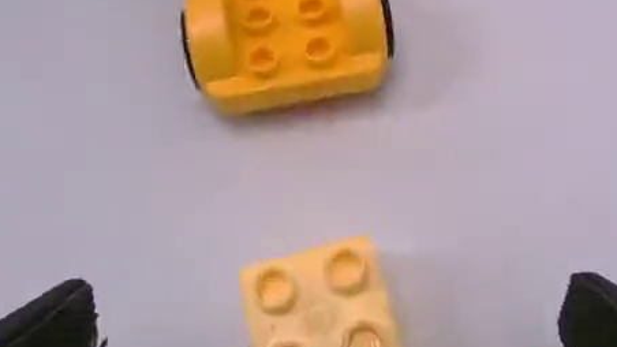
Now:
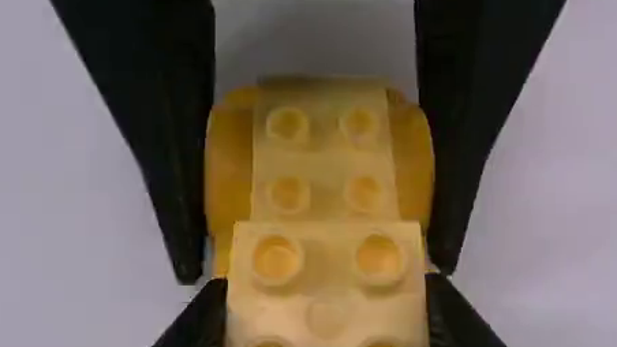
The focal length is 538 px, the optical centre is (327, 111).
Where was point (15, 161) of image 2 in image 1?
out of view
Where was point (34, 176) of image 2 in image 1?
[58, 3]
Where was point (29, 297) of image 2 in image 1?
[65, 70]
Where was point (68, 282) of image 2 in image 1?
[93, 56]
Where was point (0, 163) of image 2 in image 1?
[31, 1]
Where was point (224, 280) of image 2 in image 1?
on the gripper
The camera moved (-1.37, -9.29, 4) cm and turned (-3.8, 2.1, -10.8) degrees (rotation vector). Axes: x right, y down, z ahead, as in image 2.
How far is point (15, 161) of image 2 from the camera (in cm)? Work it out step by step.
Match in image 1: out of view, so can't triangulate
Depth: about 15.8 cm
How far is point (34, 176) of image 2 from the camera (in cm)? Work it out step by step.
Match in image 1: (58, 3)
Lens distortion: small
Corrected for the turn = (58, 3) rotated by (3.8, -2.1, 10.8) degrees = (57, -90)
Shift in y = -90 - 176 = -266 px
Pixels from centre = -90 - 111 = -201 px
Depth = (focal length * move down - pixels from centre * move ahead) / shift = (538 * (-9.29) - (-201) * 4) / (-266) = (-4998.02 - (-804)) / (-266) = -4194.02 / (-266) = 15.8 cm
